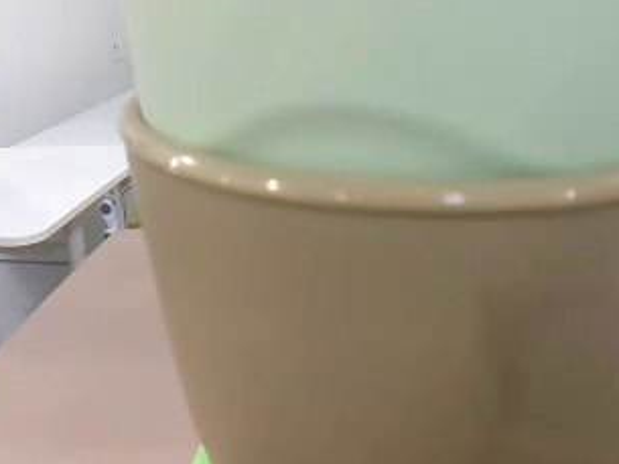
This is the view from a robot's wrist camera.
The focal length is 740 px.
Point <1, 452> and point <212, 229>: which is further from the camera?
A: point <212, 229>
B: point <1, 452>
-> B
Find the depth of point <39, 11>.
A: 2.636 meters
B: 5.241 meters
C: 1.326 meters
D: 0.667 meters
-> A
What distance separates the gripped tan cup located at <437, 381> from the camera?
A: 0.050 meters
B: 0.070 meters
C: 0.035 meters
-> B
What's the camera's distance to point <453, 217>?
A: 0.063 meters
B: 0.016 meters
C: 0.032 meters
-> A
Measure the straight-line distance from point <141, 31> to the gripped tan cup located at <437, 381>.
A: 0.022 meters
B: 0.046 meters
C: 0.097 meters
-> B
